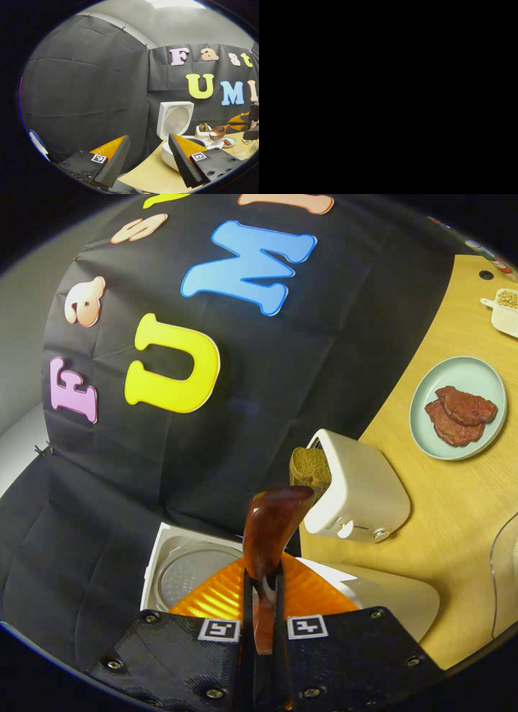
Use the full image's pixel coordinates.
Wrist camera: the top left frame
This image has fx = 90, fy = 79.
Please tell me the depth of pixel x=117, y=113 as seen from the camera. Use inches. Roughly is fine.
It's roughly 32 inches from the lens.
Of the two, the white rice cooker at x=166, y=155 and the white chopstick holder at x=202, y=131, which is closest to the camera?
The white rice cooker is the nearer one.
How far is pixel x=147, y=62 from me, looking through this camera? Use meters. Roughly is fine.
1.24 meters from the camera.
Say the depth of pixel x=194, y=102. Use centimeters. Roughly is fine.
75 centimeters or so.
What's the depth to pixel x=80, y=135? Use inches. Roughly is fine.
Somewhere near 20 inches.
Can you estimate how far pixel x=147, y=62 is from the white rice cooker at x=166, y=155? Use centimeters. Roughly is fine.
Straight line: 134 centimeters.
